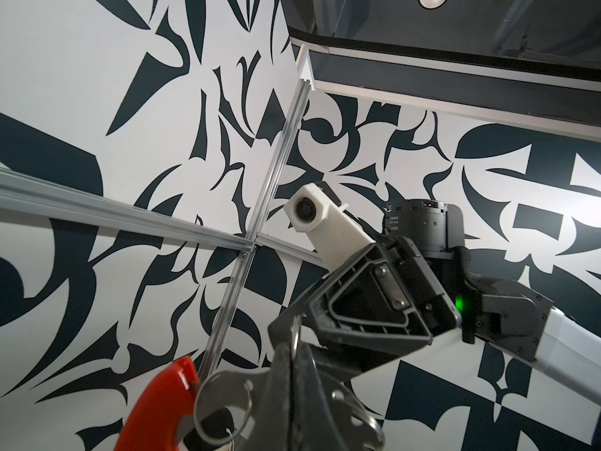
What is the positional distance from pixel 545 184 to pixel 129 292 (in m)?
0.952

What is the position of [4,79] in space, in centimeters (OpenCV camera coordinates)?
(-26.0, -11.9, 20.5)

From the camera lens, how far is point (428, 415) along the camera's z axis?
625mm

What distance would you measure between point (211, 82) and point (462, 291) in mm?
468

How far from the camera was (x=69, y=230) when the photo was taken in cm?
29.6

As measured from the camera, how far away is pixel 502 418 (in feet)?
1.967

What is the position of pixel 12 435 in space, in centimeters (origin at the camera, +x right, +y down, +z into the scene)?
(-35.3, 23.9, 30.4)

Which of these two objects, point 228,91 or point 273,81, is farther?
point 273,81

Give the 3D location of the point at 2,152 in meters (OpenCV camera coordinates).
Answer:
(-0.276, -0.063, 0.219)

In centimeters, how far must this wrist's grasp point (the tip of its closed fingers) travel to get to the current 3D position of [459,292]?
21.7

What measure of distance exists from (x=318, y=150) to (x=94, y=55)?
0.595m

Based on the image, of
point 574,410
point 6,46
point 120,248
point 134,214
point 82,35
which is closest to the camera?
point 6,46

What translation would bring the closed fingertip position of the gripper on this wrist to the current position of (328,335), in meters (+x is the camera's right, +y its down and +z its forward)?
(0.018, 0.002, 0.030)

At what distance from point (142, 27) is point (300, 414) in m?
0.409

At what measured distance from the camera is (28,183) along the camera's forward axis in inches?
8.67

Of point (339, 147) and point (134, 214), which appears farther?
point (339, 147)

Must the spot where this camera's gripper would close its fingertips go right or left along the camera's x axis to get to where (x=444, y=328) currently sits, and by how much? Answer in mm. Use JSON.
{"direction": "right", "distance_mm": 96}

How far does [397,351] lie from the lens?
14.8 cm

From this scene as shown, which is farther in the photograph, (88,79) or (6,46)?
(88,79)

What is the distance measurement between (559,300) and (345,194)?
21.42 inches

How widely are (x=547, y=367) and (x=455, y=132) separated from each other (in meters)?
0.632

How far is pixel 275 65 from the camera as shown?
2.036 feet

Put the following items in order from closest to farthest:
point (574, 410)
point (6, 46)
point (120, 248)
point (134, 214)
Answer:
1. point (6, 46)
2. point (134, 214)
3. point (120, 248)
4. point (574, 410)

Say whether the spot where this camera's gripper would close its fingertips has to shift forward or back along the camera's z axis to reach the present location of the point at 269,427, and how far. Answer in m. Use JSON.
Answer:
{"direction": "back", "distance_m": 0.035}

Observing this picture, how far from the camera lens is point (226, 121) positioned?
0.507 m

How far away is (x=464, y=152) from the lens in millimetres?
700

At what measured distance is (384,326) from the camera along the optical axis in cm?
14.8
